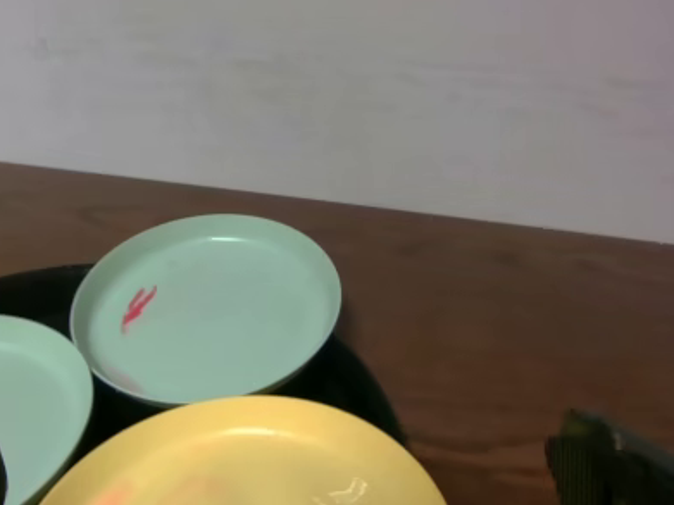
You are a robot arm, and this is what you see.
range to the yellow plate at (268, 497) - 26.4 cm
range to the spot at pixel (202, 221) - 43.8 cm
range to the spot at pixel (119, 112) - 59.8 cm
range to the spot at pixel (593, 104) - 54.6 cm
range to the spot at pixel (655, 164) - 56.5 cm
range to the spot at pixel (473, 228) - 58.9 cm
